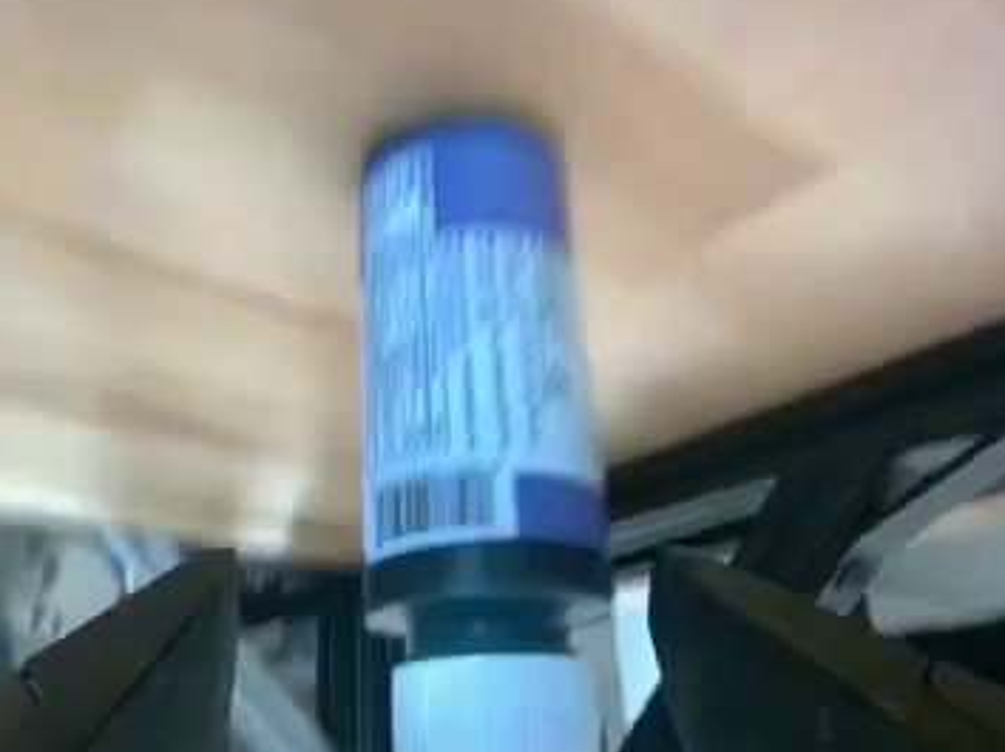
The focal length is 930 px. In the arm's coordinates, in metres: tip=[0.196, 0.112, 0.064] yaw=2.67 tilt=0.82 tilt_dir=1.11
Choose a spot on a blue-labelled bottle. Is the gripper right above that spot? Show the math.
Blue-labelled bottle: pixel (467, 336)
Going straight down, the gripper lands at: (448, 96)
Error right in the picture ≈ 0.002 m
Error up in the picture ≈ -0.010 m
Picture right, in the arm's axes = (cos(yaw), sin(yaw)) = (cos(2.67), sin(2.67)) = (-0.891, 0.454)
Picture up, in the arm's axes = (-sin(yaw), cos(yaw)) = (-0.454, -0.891)
Move = error right × picture right + error up × picture up = 0.002 × (-0.891, 0.454) + (-0.010) × (-0.454, -0.891) = (0.003, 0.010) m
Target = tip + move = (0.196, 0.112) + (0.003, 0.010) = (0.199, 0.122) m
Distance to move = √(0.003² + 0.010²) = 0.010 m
Lined up (within 0.02 m)? 0.010 < 0.02, so yes
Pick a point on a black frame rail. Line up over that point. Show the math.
Black frame rail: pixel (952, 418)
Going straight down, the gripper lands at: (448, 96)
Error right in the picture ≈ 0.125 m
Error up in the picture ≈ -0.091 m
Picture right, in the arm's axes = (cos(yaw), sin(yaw)) = (cos(2.67), sin(2.67)) = (-0.891, 0.454)
Picture up, in the arm's axes = (-sin(yaw), cos(yaw)) = (-0.454, -0.891)
Move = error right × picture right + error up × picture up = 0.125 × (-0.891, 0.454) + (-0.091) × (-0.454, -0.891) = (-0.070, 0.138) m
Target = tip + move = (0.196, 0.112) + (-0.070, 0.138) = (0.126, 0.250) m
Distance to move = √((-0.070)² + 0.138²) = 0.155 m
Lined up before the move (within 0.02 m)? 0.155 ≥ 0.02, so no
